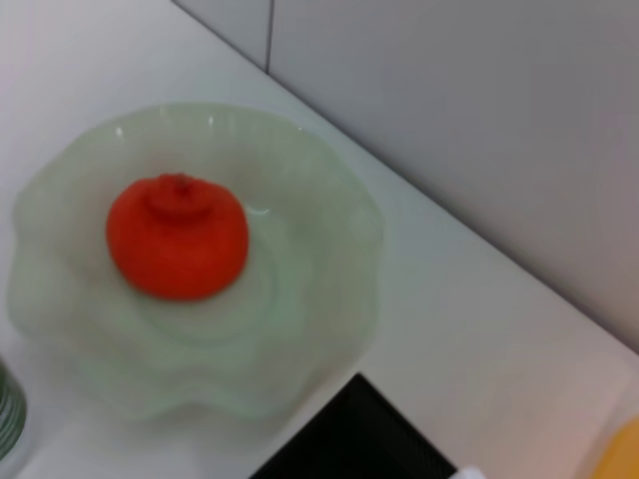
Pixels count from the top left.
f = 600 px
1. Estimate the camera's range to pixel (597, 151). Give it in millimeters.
~354 mm
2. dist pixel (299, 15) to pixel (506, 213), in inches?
~8 in
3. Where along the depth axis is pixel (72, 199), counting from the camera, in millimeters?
~375 mm
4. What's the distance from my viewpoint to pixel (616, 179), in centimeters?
~36 cm
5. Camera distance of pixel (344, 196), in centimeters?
~40 cm
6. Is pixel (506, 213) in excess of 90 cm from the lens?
no
